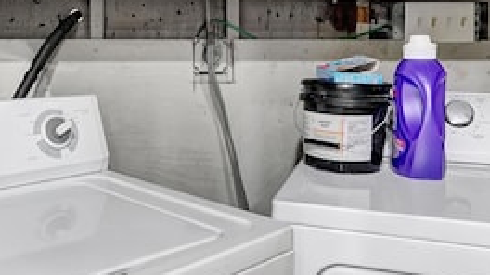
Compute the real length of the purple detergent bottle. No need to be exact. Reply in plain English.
Based on the photo, the length of the purple detergent bottle is estimated at 26 cm.
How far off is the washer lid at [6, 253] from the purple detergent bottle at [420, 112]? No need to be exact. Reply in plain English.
From the purple detergent bottle at [420, 112] to the washer lid at [6, 253] it is 75 cm.
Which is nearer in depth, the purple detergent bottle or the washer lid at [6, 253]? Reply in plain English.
Measured from the camera, the closer of the purple detergent bottle and the washer lid at [6, 253] is the washer lid.
